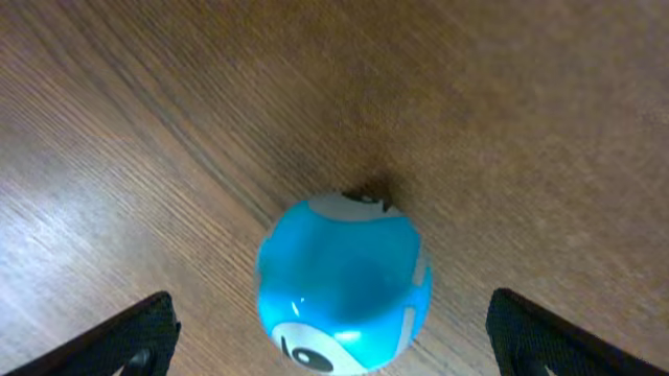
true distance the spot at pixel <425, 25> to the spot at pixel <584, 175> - 92 mm
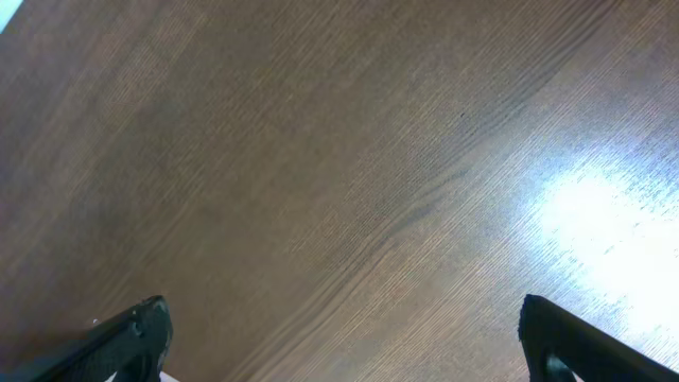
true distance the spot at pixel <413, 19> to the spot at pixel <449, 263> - 230 mm
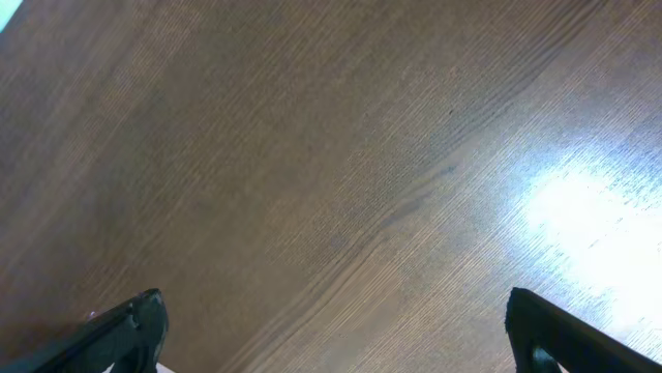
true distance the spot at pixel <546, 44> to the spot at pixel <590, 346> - 326 mm
